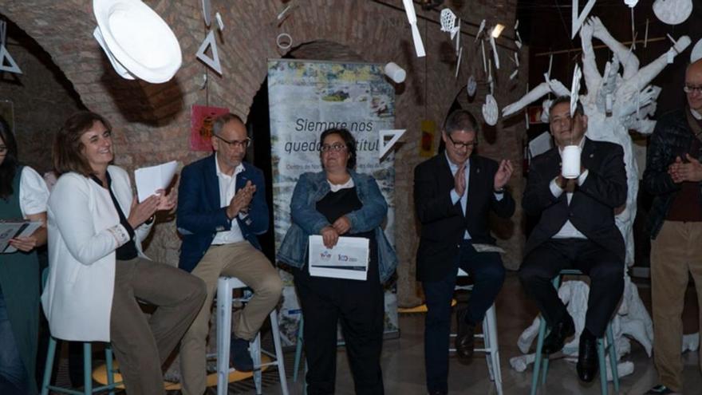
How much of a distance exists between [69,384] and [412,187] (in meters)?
3.37

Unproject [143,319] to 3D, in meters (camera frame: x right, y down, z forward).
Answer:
(-0.92, 0.54, 3.05)

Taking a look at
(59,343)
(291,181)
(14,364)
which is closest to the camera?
(14,364)

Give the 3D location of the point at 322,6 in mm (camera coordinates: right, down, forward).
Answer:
(-215, -1451, 5199)

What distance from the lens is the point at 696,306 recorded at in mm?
6082

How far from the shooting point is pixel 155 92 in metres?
3.99

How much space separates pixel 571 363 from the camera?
4473mm

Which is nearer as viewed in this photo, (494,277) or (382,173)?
(494,277)

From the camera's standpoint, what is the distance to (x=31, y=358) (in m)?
3.21

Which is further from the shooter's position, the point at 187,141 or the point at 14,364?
the point at 187,141

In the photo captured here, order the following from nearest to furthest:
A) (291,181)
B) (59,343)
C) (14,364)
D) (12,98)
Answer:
(14,364), (59,343), (291,181), (12,98)

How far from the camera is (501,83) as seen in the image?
794cm

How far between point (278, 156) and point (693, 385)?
2.90 meters

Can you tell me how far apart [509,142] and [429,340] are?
4972 mm

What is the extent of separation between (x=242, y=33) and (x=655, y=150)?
265 cm

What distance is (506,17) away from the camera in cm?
792

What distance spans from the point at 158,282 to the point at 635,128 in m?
3.19

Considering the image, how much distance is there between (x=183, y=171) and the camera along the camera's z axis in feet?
12.1

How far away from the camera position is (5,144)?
3170 mm

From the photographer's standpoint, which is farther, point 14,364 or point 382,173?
point 382,173

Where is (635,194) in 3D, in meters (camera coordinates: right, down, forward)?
(1.77, -0.02, 4.24)

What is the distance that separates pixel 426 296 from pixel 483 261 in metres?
0.37

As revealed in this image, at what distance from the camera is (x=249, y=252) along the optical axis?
3695 mm
